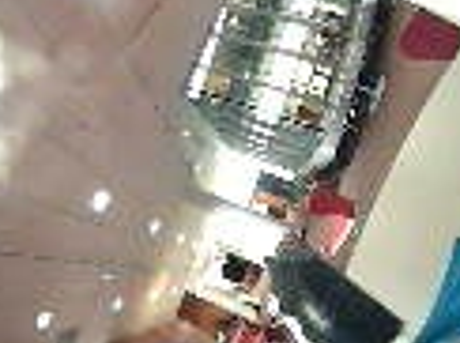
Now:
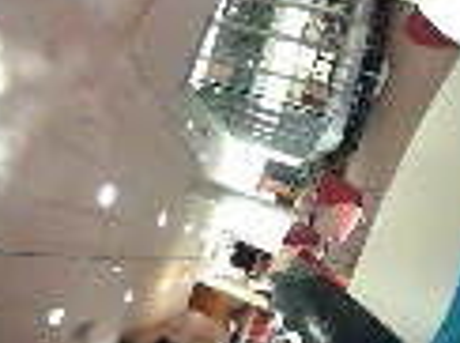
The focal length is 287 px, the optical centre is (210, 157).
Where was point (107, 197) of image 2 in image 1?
[101, 203]
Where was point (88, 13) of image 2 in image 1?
[91, 18]
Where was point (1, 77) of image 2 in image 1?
[2, 77]
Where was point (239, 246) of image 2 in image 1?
[229, 258]
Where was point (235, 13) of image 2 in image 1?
[235, 25]
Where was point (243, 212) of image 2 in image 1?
[235, 224]
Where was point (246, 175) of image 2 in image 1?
[239, 187]
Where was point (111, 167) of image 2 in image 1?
[107, 173]
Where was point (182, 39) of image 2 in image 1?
[182, 48]
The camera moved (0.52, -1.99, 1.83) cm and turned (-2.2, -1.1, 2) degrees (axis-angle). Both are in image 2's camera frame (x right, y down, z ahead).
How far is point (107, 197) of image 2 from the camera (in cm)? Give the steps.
In image 1: (101, 203)
Lens distortion: too large to triangulate
Depth by eye ≈ 333.6 cm
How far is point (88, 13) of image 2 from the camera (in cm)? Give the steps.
In image 1: (91, 18)
Lens distortion: too large to triangulate
Depth by eye ≈ 227.5 cm
